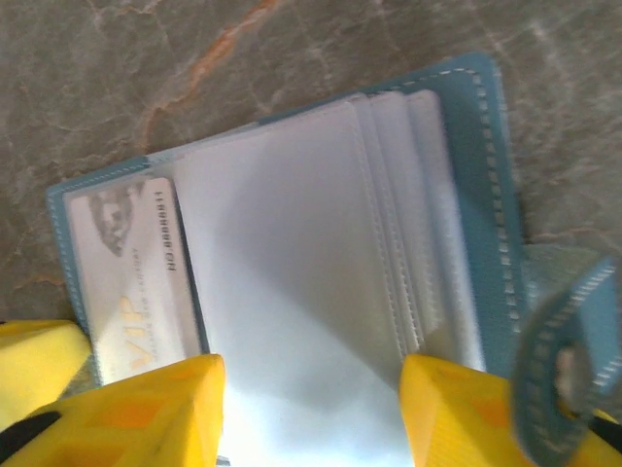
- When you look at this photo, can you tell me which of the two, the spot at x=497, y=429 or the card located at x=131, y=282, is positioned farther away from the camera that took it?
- the card located at x=131, y=282
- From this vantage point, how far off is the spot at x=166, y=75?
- around 4.8 inches
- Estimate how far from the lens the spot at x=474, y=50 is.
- around 3.3 inches
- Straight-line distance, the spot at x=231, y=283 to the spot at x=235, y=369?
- around 1.0 inches
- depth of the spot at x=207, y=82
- around 4.5 inches
